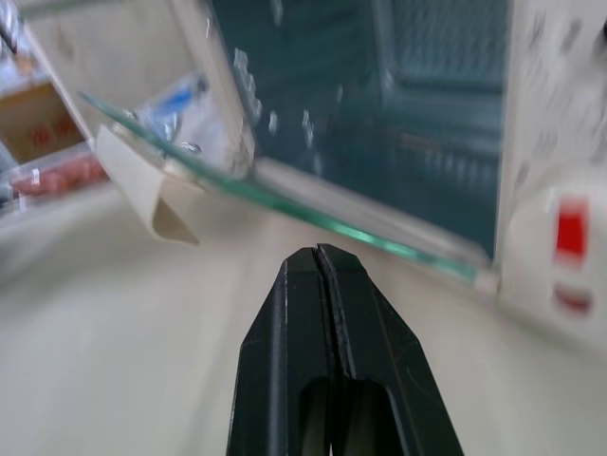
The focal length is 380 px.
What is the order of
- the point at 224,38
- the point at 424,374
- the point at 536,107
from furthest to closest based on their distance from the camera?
the point at 224,38, the point at 536,107, the point at 424,374

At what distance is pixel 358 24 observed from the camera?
1.275ft

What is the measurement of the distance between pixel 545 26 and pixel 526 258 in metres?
0.092

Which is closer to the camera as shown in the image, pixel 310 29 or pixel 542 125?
pixel 542 125

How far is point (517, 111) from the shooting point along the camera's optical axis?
0.452 feet

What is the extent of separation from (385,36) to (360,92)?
0.062 m

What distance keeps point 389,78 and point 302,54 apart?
110 mm

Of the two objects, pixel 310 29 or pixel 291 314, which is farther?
pixel 310 29

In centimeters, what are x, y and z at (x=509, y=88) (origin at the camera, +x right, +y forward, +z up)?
(7.8, 13.7, 5.1)

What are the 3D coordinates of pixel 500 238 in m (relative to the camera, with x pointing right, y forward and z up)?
(0.091, 0.168, -0.005)

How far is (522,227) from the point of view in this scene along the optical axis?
0.157 metres

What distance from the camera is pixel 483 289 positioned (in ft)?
0.603

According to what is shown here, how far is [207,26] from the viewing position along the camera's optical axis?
1.030 feet

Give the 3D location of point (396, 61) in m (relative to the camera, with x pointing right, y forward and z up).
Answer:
(0.107, 0.406, 0.181)

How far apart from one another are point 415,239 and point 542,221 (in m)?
0.074

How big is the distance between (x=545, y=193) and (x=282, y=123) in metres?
0.284

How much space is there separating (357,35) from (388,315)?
395mm

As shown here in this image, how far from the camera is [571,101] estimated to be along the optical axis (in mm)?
124

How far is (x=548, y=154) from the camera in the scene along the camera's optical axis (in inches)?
5.46

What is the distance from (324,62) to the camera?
391mm

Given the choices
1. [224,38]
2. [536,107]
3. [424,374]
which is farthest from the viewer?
[224,38]

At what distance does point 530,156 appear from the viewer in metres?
0.145
